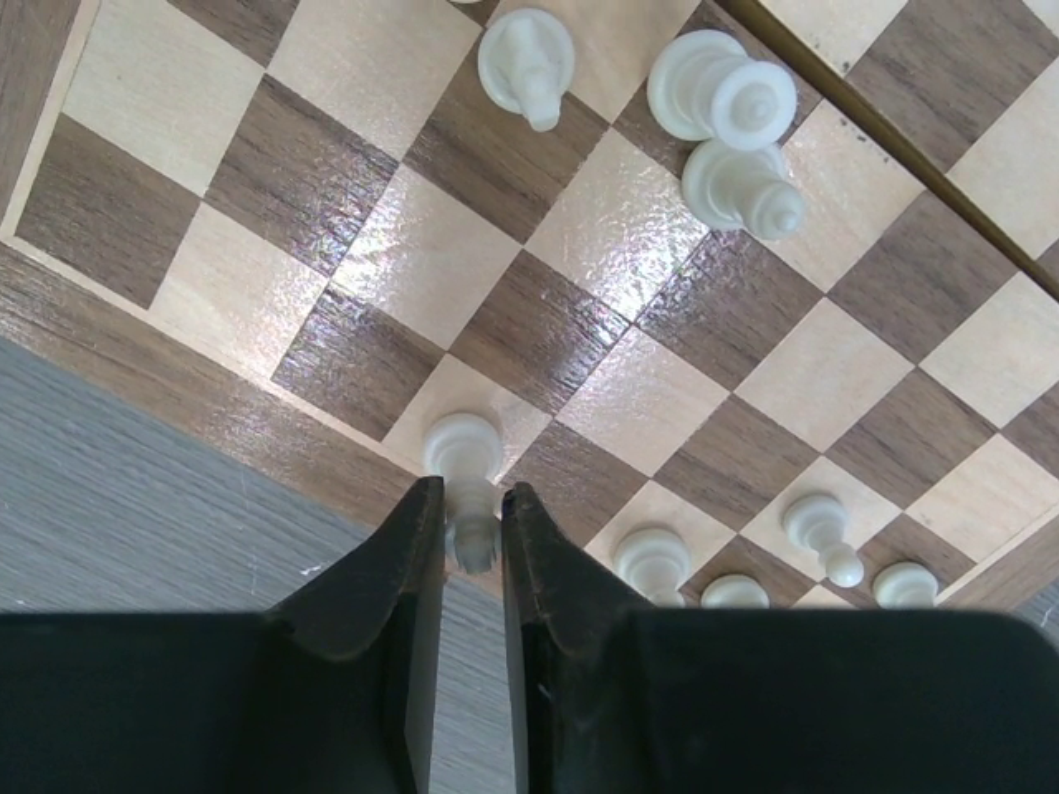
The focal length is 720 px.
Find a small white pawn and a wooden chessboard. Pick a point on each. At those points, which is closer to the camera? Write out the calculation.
Small white pawn: at (816, 516), depth ≈ 17.9 cm
Wooden chessboard: at (242, 210), depth ≈ 14.9 cm
Comparison: 14.9 < 17.9
Closer to the camera: wooden chessboard
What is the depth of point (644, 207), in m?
0.15
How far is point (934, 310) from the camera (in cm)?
15.9
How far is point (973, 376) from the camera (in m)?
0.17
